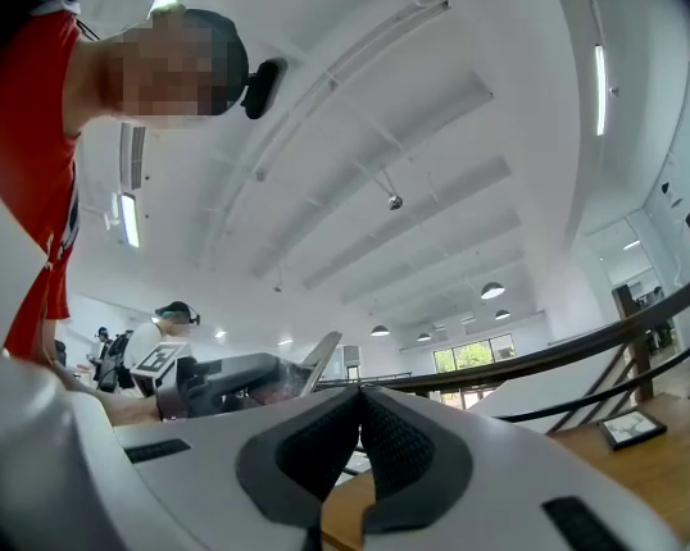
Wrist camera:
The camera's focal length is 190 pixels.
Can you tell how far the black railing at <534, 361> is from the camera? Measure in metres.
approx. 0.46 m
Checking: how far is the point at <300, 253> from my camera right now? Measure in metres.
approx. 4.37 m
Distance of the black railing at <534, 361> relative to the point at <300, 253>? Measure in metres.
approx. 4.32 m
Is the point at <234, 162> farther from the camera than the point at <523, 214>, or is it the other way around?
the point at <523, 214>
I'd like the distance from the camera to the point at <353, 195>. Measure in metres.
approx. 2.82 m
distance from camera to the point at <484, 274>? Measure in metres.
approx. 4.86 m
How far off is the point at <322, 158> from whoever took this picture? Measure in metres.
approx. 2.48 m
